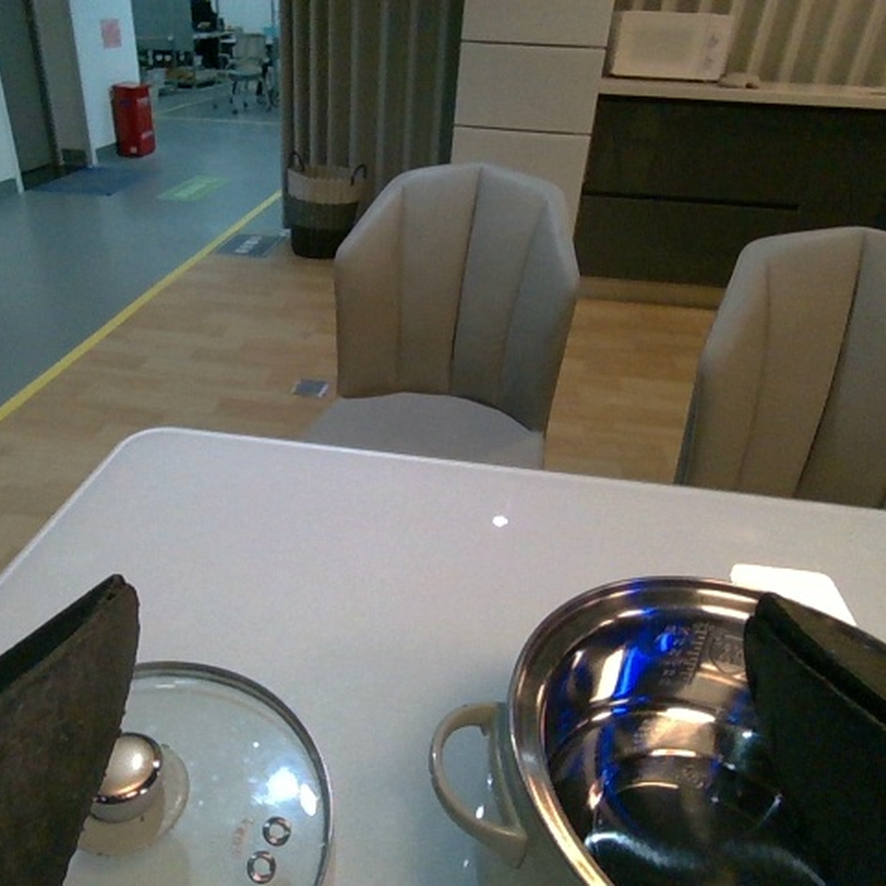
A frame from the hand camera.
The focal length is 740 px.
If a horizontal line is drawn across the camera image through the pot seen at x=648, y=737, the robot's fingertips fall above it.
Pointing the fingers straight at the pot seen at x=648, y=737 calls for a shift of 0.155 m right and 0.290 m down.
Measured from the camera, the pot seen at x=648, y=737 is 0.430 m away.
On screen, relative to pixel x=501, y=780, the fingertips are higher.
